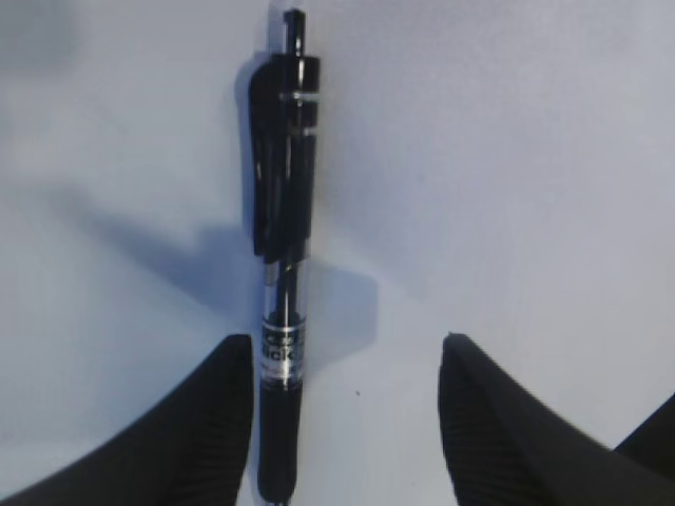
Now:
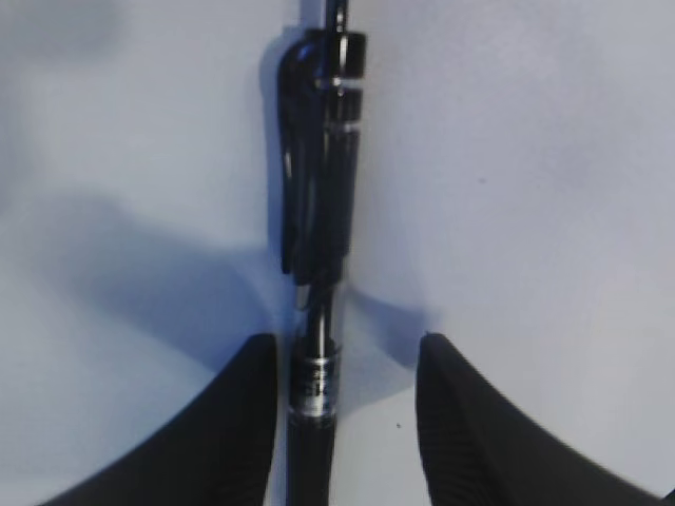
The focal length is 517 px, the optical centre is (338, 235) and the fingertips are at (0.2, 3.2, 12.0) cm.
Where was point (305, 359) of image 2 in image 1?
[273, 327]
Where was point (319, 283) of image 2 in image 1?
[285, 262]
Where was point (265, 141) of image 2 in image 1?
[239, 144]
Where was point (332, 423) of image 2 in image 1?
[299, 385]
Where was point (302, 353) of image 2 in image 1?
[270, 322]
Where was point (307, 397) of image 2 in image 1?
[275, 362]
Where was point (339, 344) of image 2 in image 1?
[303, 315]
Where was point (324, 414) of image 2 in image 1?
[291, 377]
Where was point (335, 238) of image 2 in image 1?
[299, 224]
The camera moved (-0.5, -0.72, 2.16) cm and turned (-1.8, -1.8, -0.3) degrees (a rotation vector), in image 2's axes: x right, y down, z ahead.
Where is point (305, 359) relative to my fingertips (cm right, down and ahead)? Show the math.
Match in image 1: (273, 327)
Lens distortion: small
Corrected for the turn = (273, 327) rotated by (1.8, 1.8, 0.3) degrees = (289, 310)
Parallax in y = 310 - 359 = -49 px
Pixels from centre = 310 - 235 = 75 px
Depth = (focal length · move down - pixels from centre · move ahead) / parallax = (517 · (-0.72) - 75 · 2.16) / (-49) = (-372.24 - 162) / (-49) = -534.24 / (-49) = 10.9 cm
Right of the camera = (x - centre x) · depth / focal length = (305 - 338) · 10.9 / 517 = -0.7 cm
Down from the camera = (y - centre y) · depth / focal length = (359 - 235) · 10.9 / 517 = 2.6 cm
From the fingertips = (right, down, depth) - fingertips = (-0.7, 2.6, 10.9) - (0.2, 3.2, 12.0) = (-0.9, -0.6, -1.1) cm
Between the fingers? yes
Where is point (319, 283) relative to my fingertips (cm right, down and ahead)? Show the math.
Match in image 1: (285, 262)
Lens distortion: small
Corrected for the turn = (285, 262) rotated by (1.8, 1.8, 0.3) degrees = (301, 245)
Parallax in y = 245 - 283 = -38 px
Pixels from centre = 245 - 235 = 10 px
Depth = (focal length · move down - pixels from centre · move ahead) / parallax = (517 · (-0.72) - 10 · 2.16) / (-38) = (-372.24 - 21.6) / (-38) = -393.84 / (-38) = 10.4 cm
Right of the camera = (x - centre x) · depth / focal length = (319 - 338) · 10.4 / 517 = -0.4 cm
Down from the camera = (y - centre y) · depth / focal length = (283 - 235) · 10.4 / 517 = 1.0 cm
From the fingertips = (right, down, depth) - fingertips = (-0.4, 1.0, 10.4) - (0.2, 3.2, 12.0) = (-0.6, -2.2, -1.6) cm
Between the fingers? no
